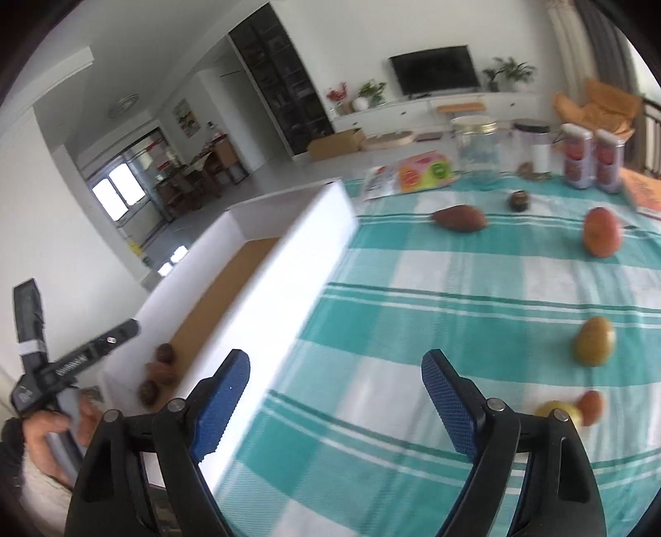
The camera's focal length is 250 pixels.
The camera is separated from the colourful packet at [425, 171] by 435 mm.
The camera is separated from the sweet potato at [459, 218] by 325 mm.
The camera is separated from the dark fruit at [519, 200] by 305 mm.
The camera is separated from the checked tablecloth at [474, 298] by 254 mm.
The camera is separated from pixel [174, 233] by 3494 mm.
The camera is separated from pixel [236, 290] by 442 mm.
